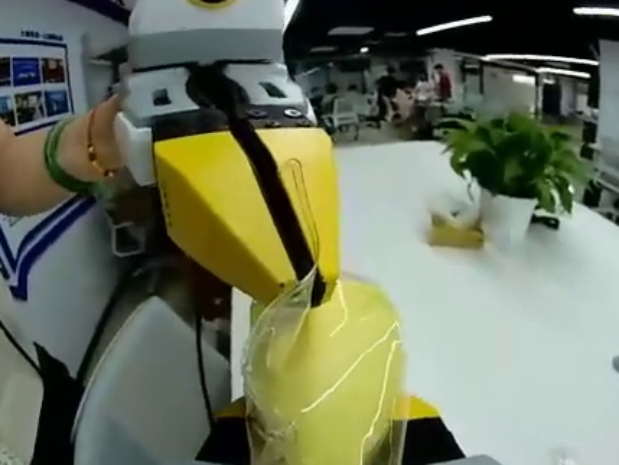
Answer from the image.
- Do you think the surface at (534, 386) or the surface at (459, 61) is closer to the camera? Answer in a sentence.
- That's the surface at (534, 386).
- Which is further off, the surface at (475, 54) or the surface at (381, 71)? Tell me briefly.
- Farther: the surface at (381, 71)
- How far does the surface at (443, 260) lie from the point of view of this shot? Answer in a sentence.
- It's about 0.62 m away.
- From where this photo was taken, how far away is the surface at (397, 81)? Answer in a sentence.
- Its depth is about 5.12 m.
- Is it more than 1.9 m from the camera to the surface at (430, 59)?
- yep
